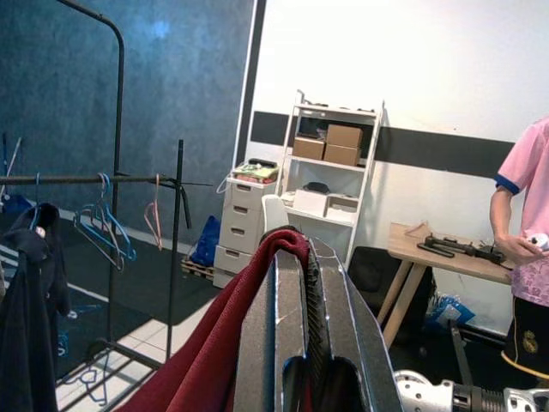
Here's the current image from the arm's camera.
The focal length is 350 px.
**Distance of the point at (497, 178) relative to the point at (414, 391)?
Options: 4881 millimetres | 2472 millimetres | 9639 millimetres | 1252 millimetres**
1252 millimetres

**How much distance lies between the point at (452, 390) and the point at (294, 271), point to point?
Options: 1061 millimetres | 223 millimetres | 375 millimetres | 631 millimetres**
375 millimetres

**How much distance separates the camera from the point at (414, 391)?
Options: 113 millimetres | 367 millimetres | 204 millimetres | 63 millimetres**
367 millimetres

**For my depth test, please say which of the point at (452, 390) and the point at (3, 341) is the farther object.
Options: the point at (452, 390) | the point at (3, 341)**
the point at (3, 341)

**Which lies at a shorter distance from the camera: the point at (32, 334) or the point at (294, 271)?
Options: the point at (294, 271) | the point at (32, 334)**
the point at (294, 271)

